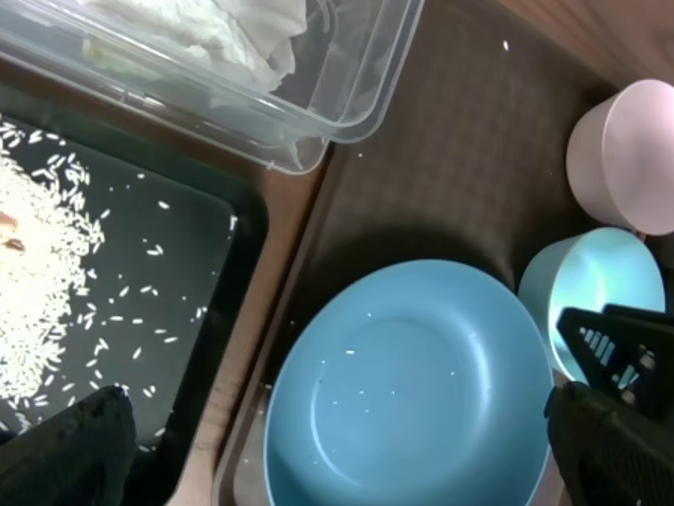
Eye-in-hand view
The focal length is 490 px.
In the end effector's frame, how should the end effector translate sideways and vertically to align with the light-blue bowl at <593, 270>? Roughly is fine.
Right by 20 centimetres; down by 12 centimetres.

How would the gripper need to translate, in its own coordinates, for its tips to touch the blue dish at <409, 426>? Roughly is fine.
Right by 5 centimetres; down by 19 centimetres; forward by 17 centimetres.

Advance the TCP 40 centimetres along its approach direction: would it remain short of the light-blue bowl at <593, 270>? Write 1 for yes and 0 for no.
0

